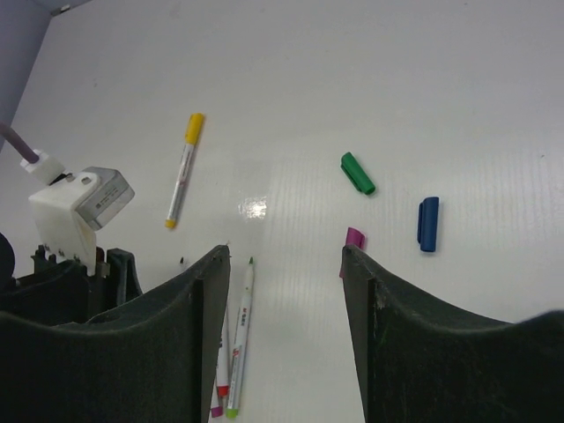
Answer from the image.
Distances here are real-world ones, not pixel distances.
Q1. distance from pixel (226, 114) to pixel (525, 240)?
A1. 31.6 centimeters

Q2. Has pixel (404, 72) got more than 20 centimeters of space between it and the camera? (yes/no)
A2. yes

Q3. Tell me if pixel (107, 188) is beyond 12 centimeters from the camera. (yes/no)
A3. yes

